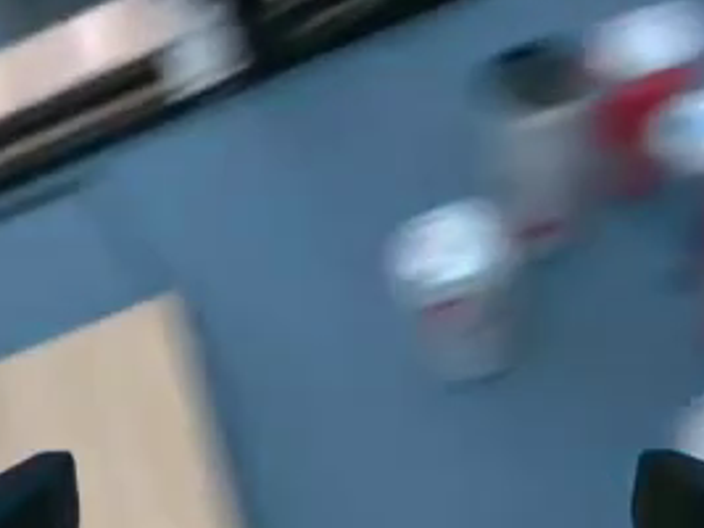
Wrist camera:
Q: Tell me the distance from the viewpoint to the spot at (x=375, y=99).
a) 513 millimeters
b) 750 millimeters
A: b
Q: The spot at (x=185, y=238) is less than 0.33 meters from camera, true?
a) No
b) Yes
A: a
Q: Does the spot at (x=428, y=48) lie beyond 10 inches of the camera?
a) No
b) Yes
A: b
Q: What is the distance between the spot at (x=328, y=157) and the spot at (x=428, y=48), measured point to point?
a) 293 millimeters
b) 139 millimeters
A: b
